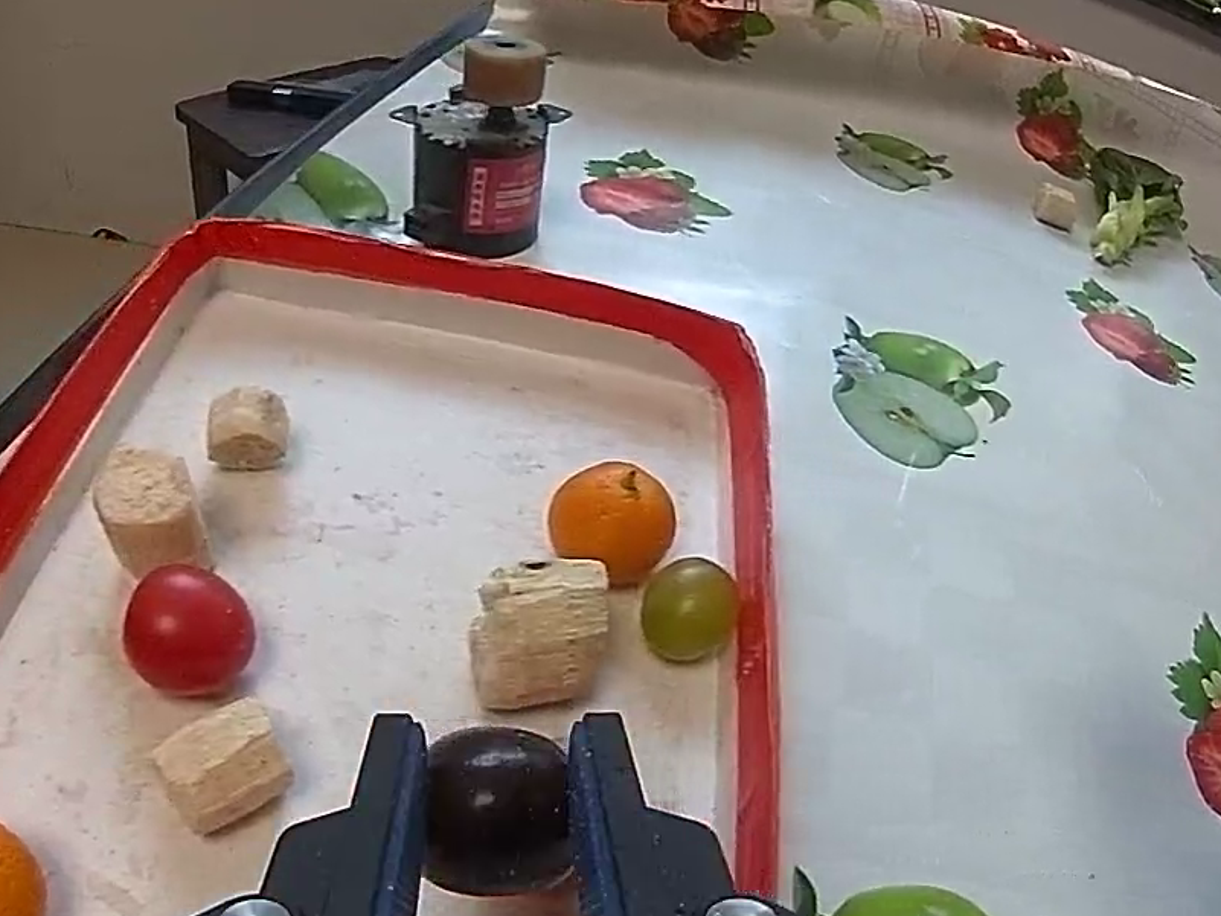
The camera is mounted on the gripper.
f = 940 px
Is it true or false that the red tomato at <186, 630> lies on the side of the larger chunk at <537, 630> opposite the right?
true
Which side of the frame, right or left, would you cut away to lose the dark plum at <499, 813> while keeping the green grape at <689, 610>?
left
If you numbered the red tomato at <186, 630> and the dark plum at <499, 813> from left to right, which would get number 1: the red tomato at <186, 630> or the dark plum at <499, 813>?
the red tomato
